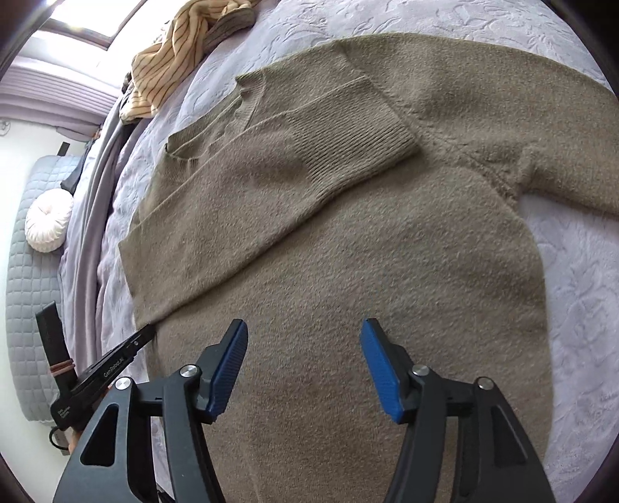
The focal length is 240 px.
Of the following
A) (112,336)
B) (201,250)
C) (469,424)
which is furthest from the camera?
(112,336)

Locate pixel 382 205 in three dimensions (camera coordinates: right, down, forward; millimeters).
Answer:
(45, -35, 131)

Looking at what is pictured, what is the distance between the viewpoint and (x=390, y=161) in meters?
0.128

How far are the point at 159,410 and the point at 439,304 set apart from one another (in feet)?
0.440

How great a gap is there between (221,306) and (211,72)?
32.6 cm

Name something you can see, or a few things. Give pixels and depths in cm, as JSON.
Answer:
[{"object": "sweater", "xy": [329, 252], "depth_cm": 14.4}, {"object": "ribbed cuff", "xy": [359, 131], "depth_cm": 13.7}]

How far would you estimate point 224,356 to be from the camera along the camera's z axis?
8.5cm

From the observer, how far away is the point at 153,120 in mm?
361

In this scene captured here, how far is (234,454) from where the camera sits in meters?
0.147

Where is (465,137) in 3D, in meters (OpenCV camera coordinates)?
(0.098, -0.078, 0.106)

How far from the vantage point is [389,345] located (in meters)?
0.089

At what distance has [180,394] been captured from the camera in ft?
0.199

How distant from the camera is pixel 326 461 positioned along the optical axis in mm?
121

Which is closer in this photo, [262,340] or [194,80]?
[262,340]

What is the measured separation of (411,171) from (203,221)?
0.568 feet

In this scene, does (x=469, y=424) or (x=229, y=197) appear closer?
(x=469, y=424)

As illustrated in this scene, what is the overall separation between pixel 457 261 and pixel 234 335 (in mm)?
117

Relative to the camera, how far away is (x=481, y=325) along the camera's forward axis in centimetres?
9.7
